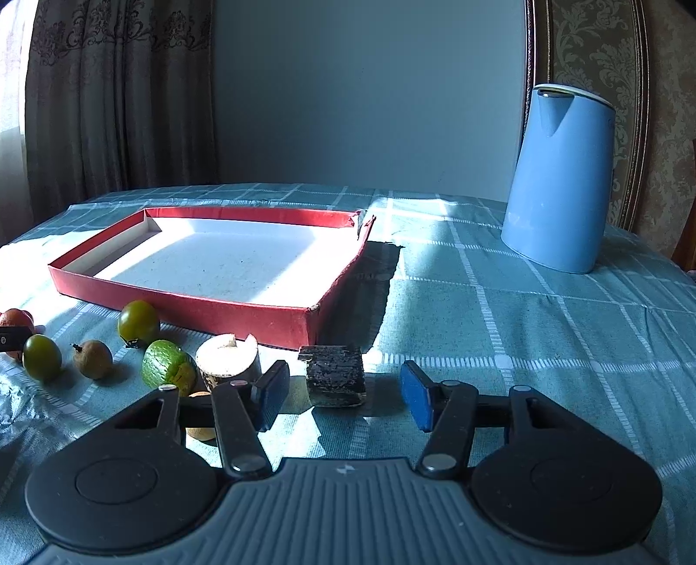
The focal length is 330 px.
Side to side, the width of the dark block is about 1.1 inches.
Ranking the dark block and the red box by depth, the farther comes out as the red box.
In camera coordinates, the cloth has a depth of 9.2 inches.
